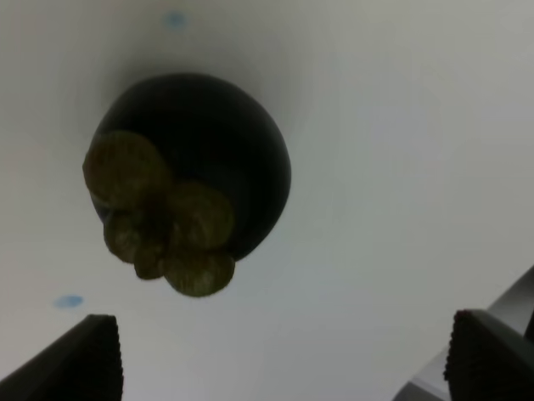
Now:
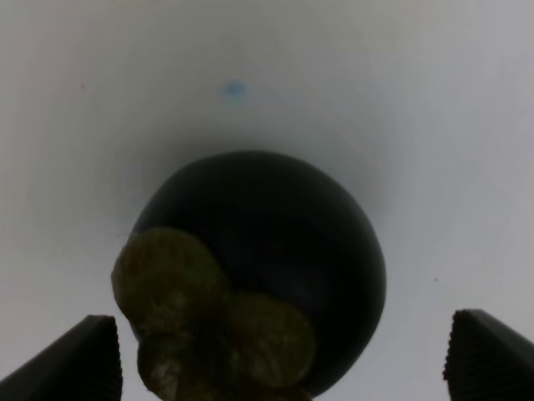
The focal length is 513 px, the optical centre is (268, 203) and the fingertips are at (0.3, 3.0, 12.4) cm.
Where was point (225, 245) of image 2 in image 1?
[171, 146]
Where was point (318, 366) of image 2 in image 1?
[239, 236]
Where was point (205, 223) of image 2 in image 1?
[155, 129]
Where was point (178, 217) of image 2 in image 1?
[132, 123]
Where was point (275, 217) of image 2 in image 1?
[209, 127]
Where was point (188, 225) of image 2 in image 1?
[142, 130]
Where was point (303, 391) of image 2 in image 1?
[228, 255]
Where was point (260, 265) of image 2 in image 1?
[197, 162]
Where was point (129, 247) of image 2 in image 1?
[96, 145]
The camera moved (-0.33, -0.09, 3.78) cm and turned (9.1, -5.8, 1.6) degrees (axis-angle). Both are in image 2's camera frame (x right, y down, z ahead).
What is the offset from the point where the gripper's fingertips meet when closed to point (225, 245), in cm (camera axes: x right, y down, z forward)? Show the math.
Match in image 1: (171, 146)
Lens distortion: small
Without the rotation = (171, 146) rotated by (-9.1, 5.8, -1.6) degrees = (224, 230)
Parallax in y = 230 - 245 = -15 px
Pixels from centre = 230 - 203 = 27 px
Depth = (focal length * move down - pixels from centre * move ahead) / parallax = (513 * (-0.09) - 27 * 3.78) / (-15) = (-46.17 - 102.06) / (-15) = -148.23 / (-15) = 9.9 cm
Right of the camera = (x - centre x) * depth / focal length = (225 - 268) * 9.9 / 513 = -0.8 cm
Down from the camera = (y - centre y) * depth / focal length = (245 - 203) * 9.9 / 513 = 0.8 cm
Offset = (right, down, depth) - fingertips = (-0.8, 0.8, 9.9) - (0.3, 3.0, 12.4) = (-1.1, -2.2, -2.5) cm
Between the fingers? no
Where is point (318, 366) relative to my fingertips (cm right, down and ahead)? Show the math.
Match in image 1: (239, 236)
Lens distortion: small
Without the rotation = (239, 236) rotated by (-9.1, 5.8, -1.6) degrees = (293, 319)
Parallax in y = 319 - 366 = -47 px
Pixels from centre = 319 - 203 = 116 px
Depth = (focal length * move down - pixels from centre * move ahead) / parallax = (513 * (-0.09) - 116 * 3.78) / (-47) = (-46.17 - 438.48) / (-47) = -484.65 / (-47) = 10.3 cm
Right of the camera = (x - centre x) * depth / focal length = (318 - 268) * 10.3 / 513 = 1.0 cm
Down from the camera = (y - centre y) * depth / focal length = (366 - 203) * 10.3 / 513 = 3.3 cm
Offset = (right, down, depth) - fingertips = (1.0, 3.3, 10.3) - (0.3, 3.0, 12.4) = (0.7, 0.3, -2.1) cm
Between the fingers? yes
